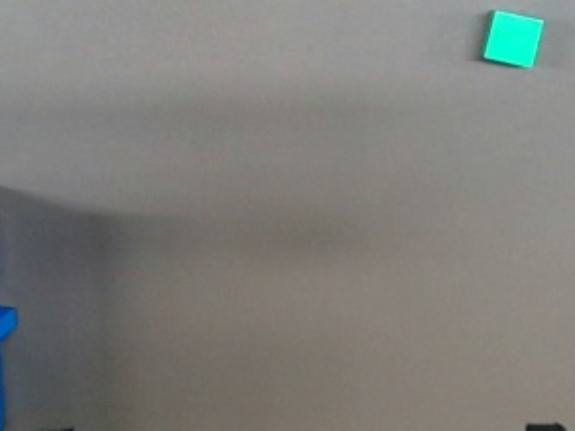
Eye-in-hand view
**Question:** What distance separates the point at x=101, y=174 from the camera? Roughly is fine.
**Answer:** 26 in.

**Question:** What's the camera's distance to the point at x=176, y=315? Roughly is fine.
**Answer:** 27 in.

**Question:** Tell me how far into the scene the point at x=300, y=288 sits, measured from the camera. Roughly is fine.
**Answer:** 26 in.

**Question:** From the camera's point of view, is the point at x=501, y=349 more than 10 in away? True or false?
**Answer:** True.

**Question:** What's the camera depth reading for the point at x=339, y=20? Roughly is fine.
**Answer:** 23 in.

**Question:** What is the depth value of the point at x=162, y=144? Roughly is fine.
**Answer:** 25 in.

